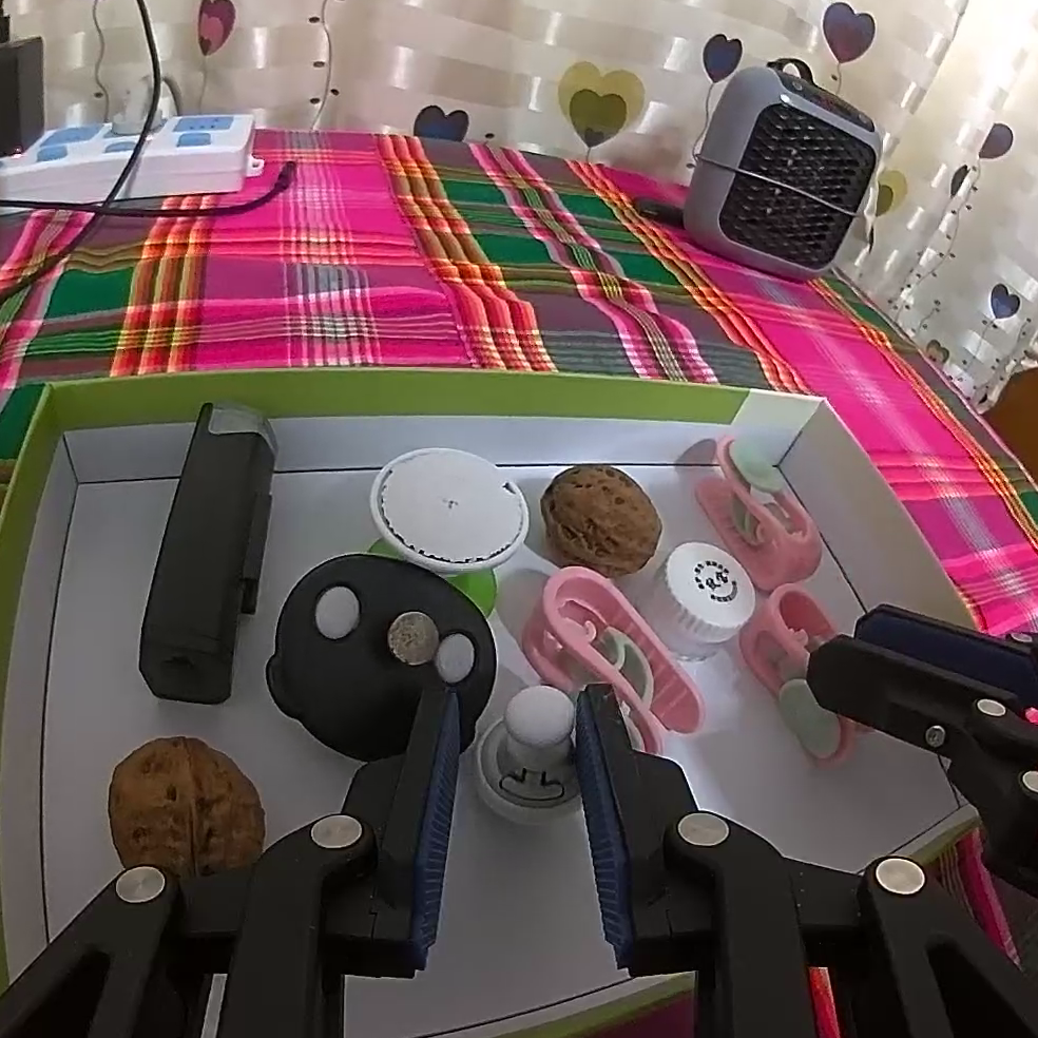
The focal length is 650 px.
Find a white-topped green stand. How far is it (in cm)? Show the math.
Location: (446, 511)
Edge pixels: (377, 474), (514, 553)
Apparent size = √((514 − 377)² + (553 − 474)²) = 158 px
True size ≈ 3.4 cm
Distance = focal length × true size / apparent size = 650 × 3.4 / 158 = 14.0 cm
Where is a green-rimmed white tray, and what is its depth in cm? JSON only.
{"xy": [29, 500], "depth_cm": 11.3}
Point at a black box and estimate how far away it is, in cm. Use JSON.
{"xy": [209, 553], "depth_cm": 11.9}
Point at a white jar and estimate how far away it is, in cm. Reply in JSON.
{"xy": [705, 589], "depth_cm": 15.8}
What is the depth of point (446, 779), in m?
0.097
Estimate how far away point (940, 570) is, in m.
0.167
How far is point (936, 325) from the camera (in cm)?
74.8
